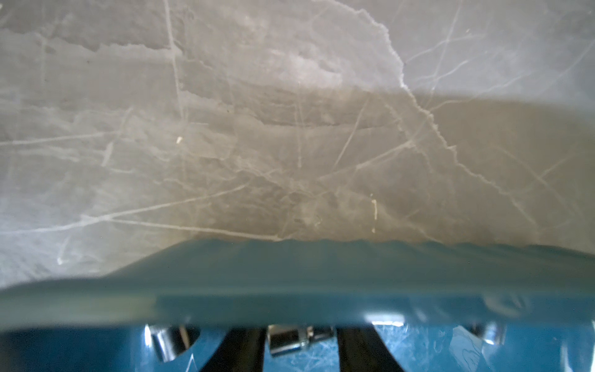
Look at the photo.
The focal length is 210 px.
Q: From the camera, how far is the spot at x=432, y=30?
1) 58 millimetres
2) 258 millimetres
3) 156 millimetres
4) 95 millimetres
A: 4
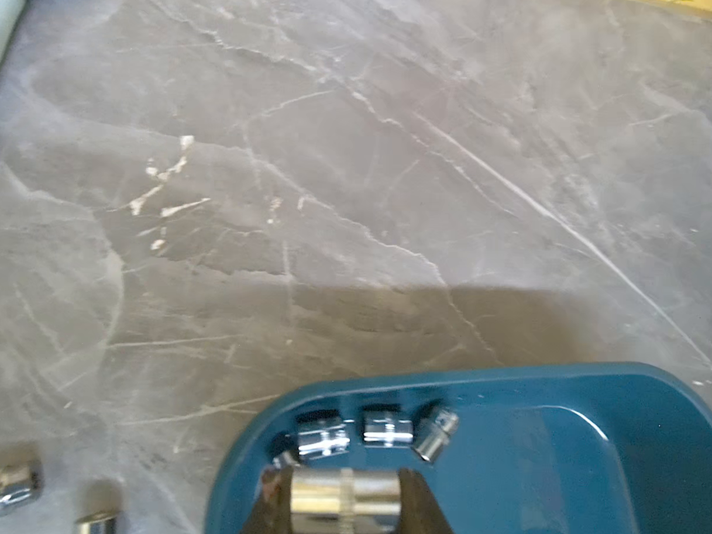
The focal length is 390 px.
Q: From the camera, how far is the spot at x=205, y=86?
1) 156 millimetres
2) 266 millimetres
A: 2
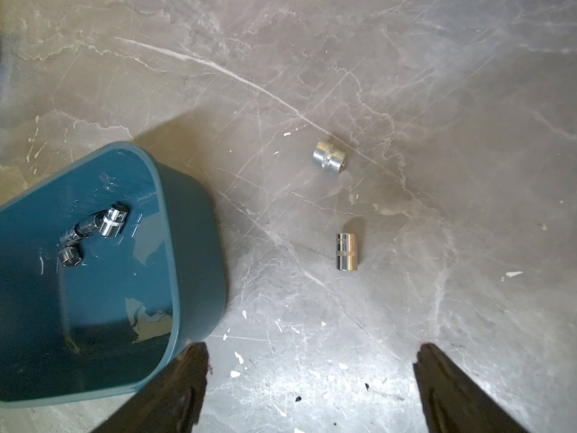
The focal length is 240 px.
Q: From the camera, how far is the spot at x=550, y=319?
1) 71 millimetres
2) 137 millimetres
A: 2
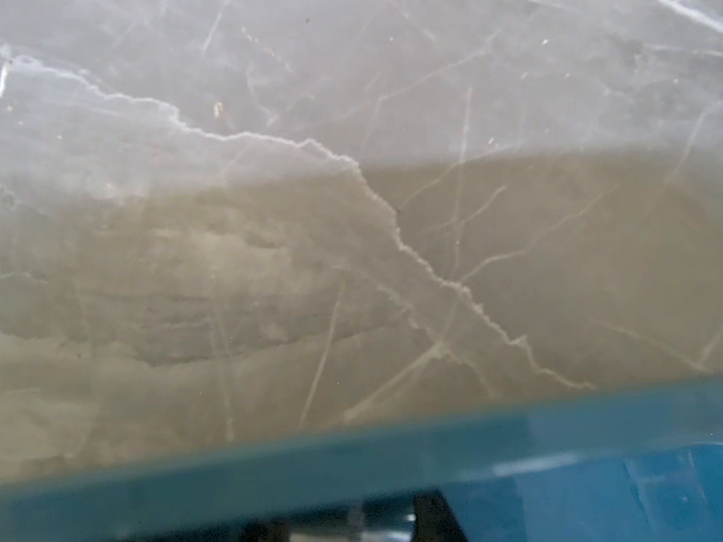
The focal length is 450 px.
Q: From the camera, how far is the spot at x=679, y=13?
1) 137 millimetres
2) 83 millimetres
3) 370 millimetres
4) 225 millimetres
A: 1
